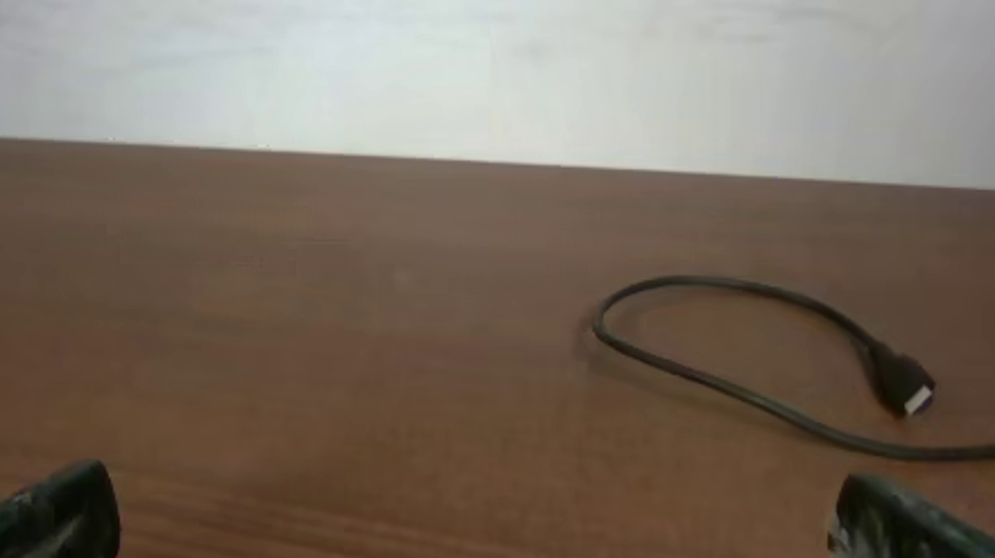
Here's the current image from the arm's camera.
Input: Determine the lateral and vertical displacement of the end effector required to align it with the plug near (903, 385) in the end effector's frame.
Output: To center the plug near (903, 385) on the tool axis, the gripper moves 205 millimetres right and 139 millimetres down.
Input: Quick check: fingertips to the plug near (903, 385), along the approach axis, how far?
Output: The along-axis distance from the fingertips to the plug near (903, 385) works out to 227 millimetres.
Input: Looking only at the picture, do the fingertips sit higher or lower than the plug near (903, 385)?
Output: In the picture, the fingertips appear lower than the plug near (903, 385).
